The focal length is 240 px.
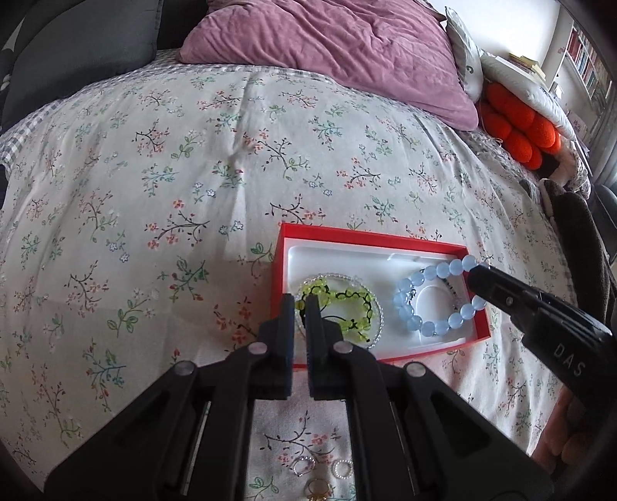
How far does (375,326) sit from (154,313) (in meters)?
0.161

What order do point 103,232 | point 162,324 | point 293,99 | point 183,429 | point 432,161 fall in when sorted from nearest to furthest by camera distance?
point 183,429 < point 162,324 < point 103,232 < point 293,99 < point 432,161

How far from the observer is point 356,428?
0.153 ft

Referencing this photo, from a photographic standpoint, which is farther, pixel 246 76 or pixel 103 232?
pixel 246 76

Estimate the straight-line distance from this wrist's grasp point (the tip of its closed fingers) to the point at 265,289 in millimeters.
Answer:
62

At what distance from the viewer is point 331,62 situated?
15.98 inches

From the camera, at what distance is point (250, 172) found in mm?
242

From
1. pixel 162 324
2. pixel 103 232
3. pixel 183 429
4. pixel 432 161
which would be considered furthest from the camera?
pixel 432 161

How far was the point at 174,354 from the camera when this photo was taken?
13.6 centimetres

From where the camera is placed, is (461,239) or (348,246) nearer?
(348,246)

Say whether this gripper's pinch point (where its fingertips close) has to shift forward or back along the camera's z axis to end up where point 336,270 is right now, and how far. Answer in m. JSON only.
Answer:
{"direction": "forward", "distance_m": 0.037}

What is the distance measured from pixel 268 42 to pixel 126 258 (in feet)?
1.567

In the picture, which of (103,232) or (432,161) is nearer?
(103,232)

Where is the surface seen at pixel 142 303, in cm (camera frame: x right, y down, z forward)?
(-11.9, 4.7, 15.0)

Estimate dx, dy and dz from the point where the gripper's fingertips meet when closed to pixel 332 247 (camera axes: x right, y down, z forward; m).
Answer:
(0.026, -0.031, 0.043)

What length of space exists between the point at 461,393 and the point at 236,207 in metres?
0.287

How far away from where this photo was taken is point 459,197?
31.3 centimetres

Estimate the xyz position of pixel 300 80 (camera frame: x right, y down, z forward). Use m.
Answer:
(0.003, -0.278, 0.339)

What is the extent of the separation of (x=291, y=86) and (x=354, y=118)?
111 millimetres

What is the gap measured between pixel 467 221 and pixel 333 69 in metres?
0.410

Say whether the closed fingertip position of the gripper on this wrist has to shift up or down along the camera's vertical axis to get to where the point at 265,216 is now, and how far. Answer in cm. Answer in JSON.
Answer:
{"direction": "up", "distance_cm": 5.9}

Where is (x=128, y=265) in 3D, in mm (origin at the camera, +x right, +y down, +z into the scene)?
(-144, 19, 164)

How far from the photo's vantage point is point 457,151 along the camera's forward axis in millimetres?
360

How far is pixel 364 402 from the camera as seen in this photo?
0.172 ft

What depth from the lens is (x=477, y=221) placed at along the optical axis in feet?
0.961

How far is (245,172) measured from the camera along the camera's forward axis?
0.240 metres

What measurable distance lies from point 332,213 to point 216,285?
13.2 cm
